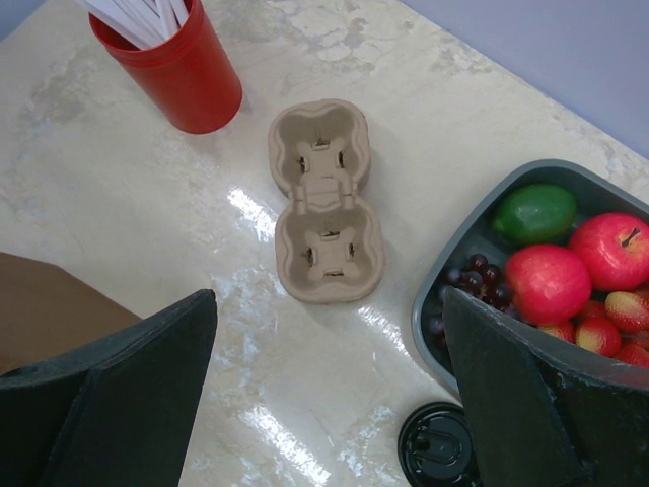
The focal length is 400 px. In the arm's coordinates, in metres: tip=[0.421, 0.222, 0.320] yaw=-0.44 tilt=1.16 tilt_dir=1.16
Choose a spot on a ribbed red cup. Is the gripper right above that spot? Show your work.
Ribbed red cup: pixel (186, 73)
Spot straight below the gripper: (350, 341)
Offset right in the image ≈ -0.161 m
Offset up in the image ≈ 0.261 m
Image right, in the arm's axes = (cos(yaw), sin(yaw)) = (cos(-0.44), sin(-0.44)) = (0.905, -0.426)
Image up, in the arm's axes = (-sin(yaw), cos(yaw)) = (0.426, 0.905)
Move = offset right · image right + offset up · image up = -0.161 · (0.905, -0.426) + 0.261 · (0.426, 0.905) = (-0.035, 0.305) m
Target = tip + move = (0.421, 0.222) + (-0.035, 0.305) = (0.386, 0.527) m
Distance to move = √((-0.035)² + 0.305²) = 0.307 m
Lined up (within 0.02 m)? 0.307 ≥ 0.02, so no
